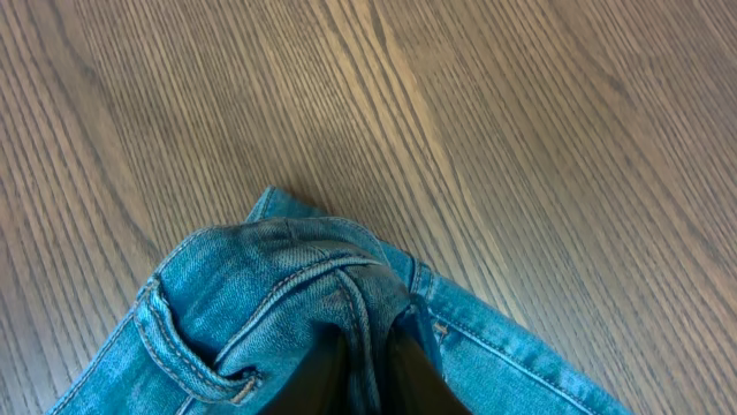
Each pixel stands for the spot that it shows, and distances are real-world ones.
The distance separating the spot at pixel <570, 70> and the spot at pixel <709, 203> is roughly 0.11 m.
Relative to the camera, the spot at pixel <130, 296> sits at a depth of 0.19 m.
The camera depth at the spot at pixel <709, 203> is 0.22 m.
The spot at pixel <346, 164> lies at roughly 0.21 m from the camera.
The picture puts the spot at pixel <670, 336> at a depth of 0.20 m.
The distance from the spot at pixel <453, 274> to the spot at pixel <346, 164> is 0.08 m.
